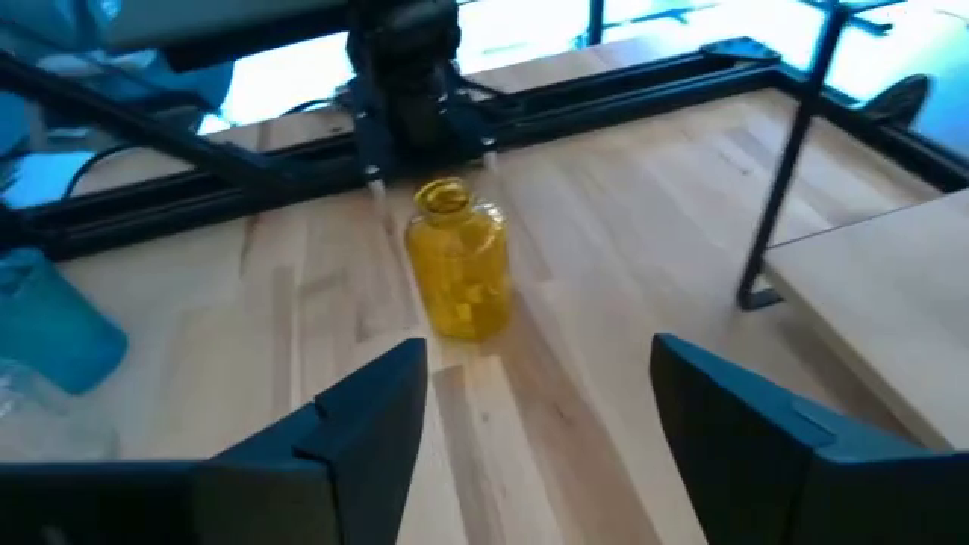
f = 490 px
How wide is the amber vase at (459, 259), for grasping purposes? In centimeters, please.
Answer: About 5.8 centimeters
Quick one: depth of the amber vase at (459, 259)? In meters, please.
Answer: About 0.279 meters
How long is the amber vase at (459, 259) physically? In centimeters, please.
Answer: About 10.5 centimeters
